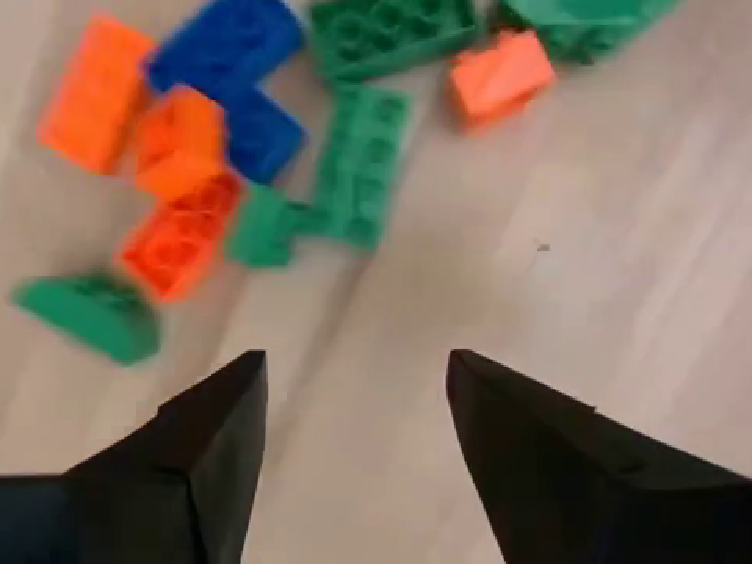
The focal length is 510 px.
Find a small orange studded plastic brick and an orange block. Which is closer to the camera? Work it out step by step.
Small orange studded plastic brick: pixel (180, 132), depth ≈ 19.3 cm
Orange block: pixel (97, 101), depth ≈ 22.9 cm
Compare the depths: 19.3 < 22.9
Closer: small orange studded plastic brick
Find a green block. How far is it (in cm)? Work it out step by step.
Position in the image: (86, 304)
Endpoints: (40, 279), (159, 343)
Apparent size = √((159 - 40)² + (343 - 279)²) = 135 px
Physical size ≈ 6.1 cm
Depth = focal length · physical size / apparent size = 510 · 6.1 / 135 = 23.0 cm
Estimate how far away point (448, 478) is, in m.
0.233
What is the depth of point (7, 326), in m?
0.270
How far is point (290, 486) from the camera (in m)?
0.246
